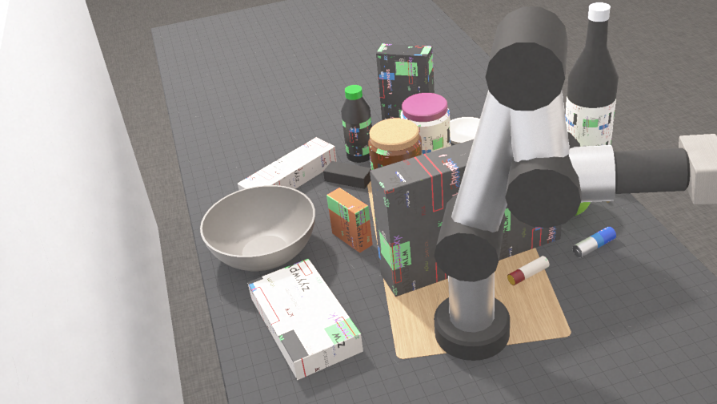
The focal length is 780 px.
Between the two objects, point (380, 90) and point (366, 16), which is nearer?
point (380, 90)

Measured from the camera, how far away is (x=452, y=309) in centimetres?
102.4

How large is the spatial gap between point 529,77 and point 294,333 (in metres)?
0.485

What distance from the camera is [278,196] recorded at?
1.288 m

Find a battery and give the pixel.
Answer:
[594, 242]

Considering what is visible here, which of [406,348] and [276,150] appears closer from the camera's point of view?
[406,348]

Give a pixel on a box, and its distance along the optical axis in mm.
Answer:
[294,167], 1374 mm

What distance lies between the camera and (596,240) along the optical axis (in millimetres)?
1170

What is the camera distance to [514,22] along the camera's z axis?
0.794 m

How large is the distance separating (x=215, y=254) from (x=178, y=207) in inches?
52.49

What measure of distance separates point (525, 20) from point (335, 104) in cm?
85.1

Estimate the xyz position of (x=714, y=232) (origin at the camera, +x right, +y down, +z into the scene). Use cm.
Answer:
(96.7, 8.4, 212.0)

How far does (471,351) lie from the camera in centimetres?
101.7

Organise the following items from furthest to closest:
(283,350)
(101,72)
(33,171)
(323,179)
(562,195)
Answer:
(101,72) > (323,179) > (283,350) > (33,171) > (562,195)

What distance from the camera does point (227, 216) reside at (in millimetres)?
1276

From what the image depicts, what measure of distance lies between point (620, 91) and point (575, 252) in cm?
175.7

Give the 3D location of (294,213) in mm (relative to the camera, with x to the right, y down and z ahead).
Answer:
(-105, 19, 1279)

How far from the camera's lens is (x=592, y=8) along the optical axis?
115.9cm

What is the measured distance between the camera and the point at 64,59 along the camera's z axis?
4.381ft
